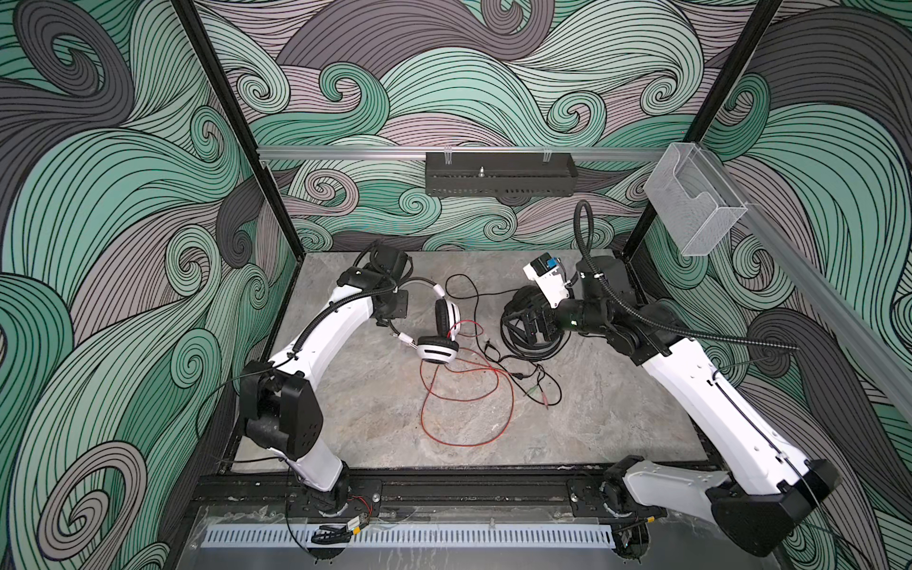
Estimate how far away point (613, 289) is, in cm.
49.5
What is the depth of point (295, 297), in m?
1.118
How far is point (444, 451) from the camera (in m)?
0.818
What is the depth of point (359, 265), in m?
1.213
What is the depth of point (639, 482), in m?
0.609
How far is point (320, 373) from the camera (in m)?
0.492
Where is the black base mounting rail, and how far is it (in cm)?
(377, 493), 75.0 cm
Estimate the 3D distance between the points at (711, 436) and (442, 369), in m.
0.631
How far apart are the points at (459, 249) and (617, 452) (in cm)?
79.3
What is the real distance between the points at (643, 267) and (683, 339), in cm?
83.8
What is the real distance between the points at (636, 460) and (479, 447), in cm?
33.4
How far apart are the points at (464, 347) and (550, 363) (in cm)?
24.7
